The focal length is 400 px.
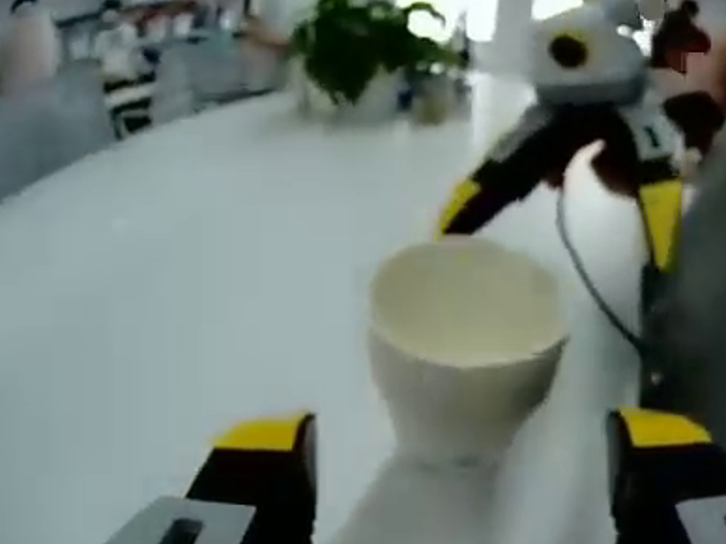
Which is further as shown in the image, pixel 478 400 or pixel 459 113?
pixel 459 113

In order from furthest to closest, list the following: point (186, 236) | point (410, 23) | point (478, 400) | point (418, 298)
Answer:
point (410, 23) → point (186, 236) → point (418, 298) → point (478, 400)

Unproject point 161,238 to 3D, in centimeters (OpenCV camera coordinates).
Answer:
(-24.0, -3.5, 42.6)

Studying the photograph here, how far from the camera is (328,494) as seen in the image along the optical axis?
18.1 centimetres

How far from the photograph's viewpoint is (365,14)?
2.314ft

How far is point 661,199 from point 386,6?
0.80 metres

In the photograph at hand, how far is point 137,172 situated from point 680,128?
2.650 feet

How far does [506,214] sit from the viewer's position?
16.69 inches

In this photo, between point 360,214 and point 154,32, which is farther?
point 154,32

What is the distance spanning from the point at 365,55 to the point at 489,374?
2.503 ft

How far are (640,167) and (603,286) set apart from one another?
0.17 m

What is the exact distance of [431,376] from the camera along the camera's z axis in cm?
11.8

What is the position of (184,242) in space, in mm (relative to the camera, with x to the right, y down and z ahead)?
(-202, -30, 414)

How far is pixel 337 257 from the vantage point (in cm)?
37.0

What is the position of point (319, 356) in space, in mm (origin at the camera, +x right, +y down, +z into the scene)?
(-31, 56, 266)

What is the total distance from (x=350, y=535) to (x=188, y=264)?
0.980 ft

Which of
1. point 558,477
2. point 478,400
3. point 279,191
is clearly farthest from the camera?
point 279,191

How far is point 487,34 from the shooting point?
4440mm

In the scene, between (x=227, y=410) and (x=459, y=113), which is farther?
(x=459, y=113)

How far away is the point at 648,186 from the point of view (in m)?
0.15

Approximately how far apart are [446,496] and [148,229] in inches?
17.52

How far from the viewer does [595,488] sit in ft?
0.52

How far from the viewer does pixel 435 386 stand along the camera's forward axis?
118 millimetres
